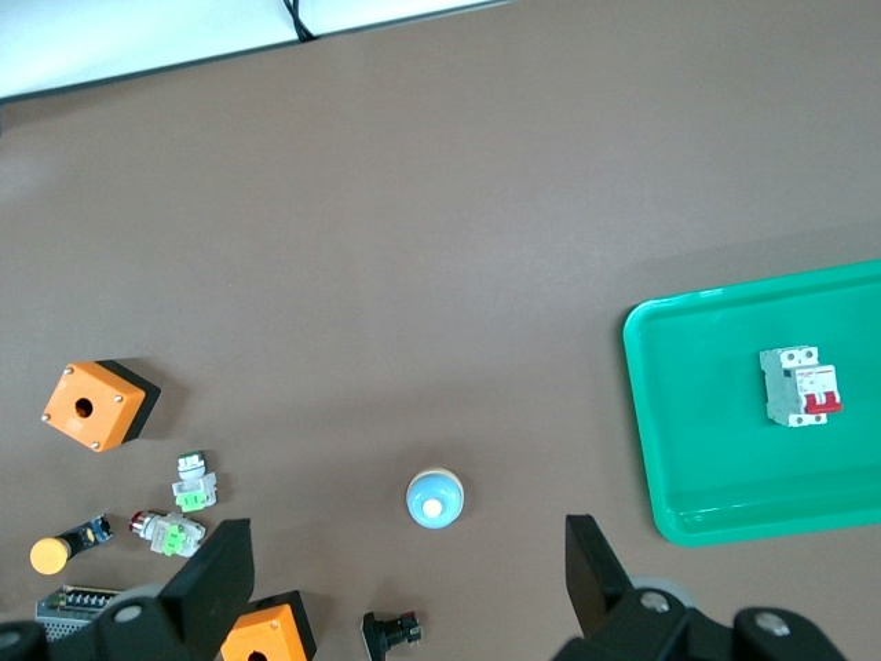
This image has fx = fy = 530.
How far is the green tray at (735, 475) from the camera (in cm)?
55.9
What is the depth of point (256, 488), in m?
0.629
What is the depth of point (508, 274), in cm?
59.4
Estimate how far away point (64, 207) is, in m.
0.639
